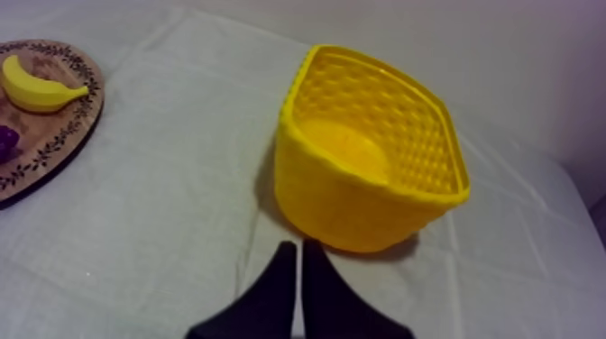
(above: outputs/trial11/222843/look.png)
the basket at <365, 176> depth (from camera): 243 mm
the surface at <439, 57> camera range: 607 mm
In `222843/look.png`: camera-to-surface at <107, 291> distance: 220 mm
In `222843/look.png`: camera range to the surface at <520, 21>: 541 mm
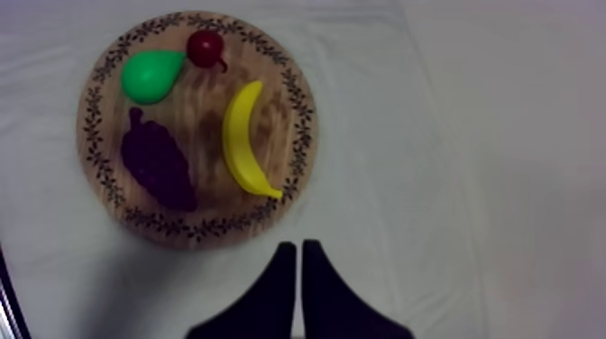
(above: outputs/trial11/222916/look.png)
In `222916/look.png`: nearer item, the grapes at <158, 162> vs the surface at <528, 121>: the grapes at <158, 162>
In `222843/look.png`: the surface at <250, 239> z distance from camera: 301 mm
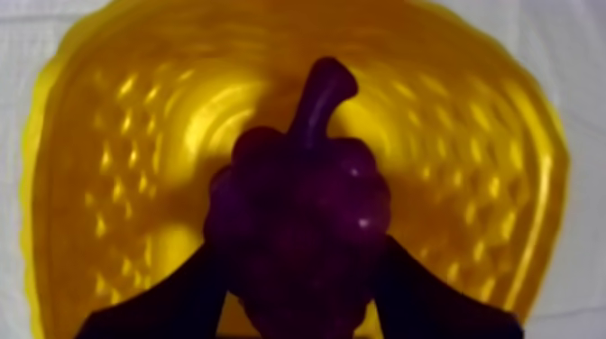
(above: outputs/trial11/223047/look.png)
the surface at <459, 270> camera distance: 157 mm
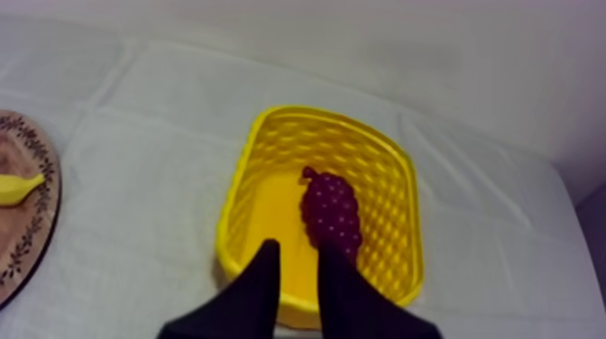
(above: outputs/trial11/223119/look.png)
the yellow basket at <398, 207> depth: 366 mm
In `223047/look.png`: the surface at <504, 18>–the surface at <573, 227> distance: 181 mm
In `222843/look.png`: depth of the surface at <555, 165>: 689 mm
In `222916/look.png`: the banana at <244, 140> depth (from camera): 393 mm
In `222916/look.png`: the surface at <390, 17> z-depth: 550 mm
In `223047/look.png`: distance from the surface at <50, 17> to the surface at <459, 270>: 274 mm
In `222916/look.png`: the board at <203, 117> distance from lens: 409 mm
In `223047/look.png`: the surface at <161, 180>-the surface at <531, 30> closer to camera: the surface at <161, 180>
